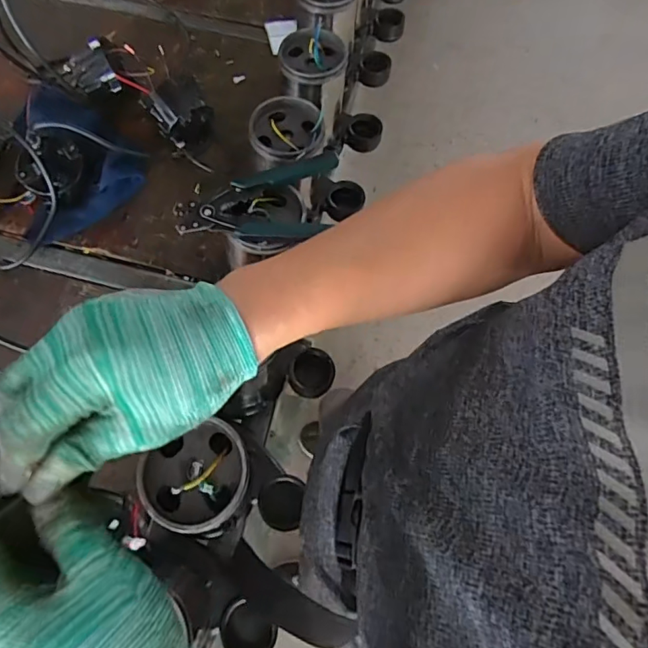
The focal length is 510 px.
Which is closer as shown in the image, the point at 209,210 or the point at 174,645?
the point at 174,645

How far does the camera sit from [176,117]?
664mm

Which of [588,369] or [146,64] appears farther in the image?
[146,64]

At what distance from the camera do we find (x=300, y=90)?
0.606 meters

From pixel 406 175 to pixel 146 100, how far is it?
1195 millimetres

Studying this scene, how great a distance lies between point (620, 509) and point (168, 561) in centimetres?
43.9

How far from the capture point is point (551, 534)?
229 mm

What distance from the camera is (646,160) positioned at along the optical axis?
0.883 ft

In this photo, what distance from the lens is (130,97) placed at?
2.285 feet

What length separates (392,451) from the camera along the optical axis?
36.0cm

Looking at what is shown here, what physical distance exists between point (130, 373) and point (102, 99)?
62.1cm

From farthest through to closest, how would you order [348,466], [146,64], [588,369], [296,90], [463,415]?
1. [146,64]
2. [296,90]
3. [348,466]
4. [463,415]
5. [588,369]

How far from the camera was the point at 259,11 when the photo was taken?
840mm

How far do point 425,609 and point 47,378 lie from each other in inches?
8.74

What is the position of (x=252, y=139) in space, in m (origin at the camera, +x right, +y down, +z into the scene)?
(-0.084, -0.214, 0.556)

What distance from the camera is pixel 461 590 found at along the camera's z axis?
25.2 cm

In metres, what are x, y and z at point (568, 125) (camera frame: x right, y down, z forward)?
(1.138, -0.940, 2.345)

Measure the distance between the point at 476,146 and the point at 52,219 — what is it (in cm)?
161.0

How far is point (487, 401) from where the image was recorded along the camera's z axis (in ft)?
0.977

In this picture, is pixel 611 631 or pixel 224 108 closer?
pixel 611 631

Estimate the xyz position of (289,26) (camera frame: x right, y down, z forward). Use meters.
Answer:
(-0.062, -0.532, 0.835)

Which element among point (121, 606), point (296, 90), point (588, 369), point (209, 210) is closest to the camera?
point (588, 369)

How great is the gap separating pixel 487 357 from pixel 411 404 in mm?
79
